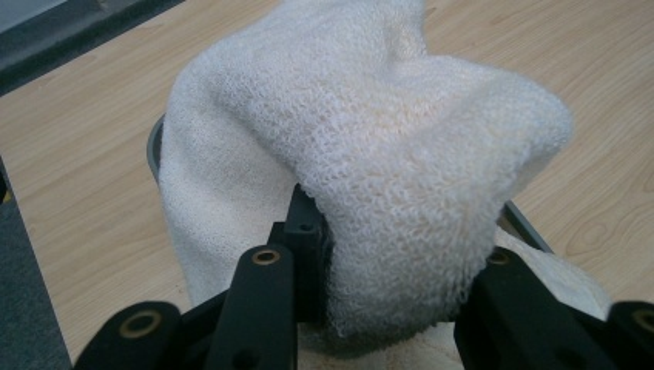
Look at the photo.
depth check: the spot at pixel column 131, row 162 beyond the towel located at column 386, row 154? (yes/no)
Yes.
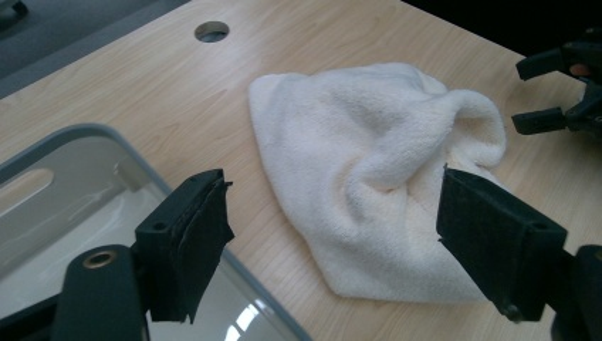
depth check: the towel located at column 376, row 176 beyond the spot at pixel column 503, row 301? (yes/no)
Yes.
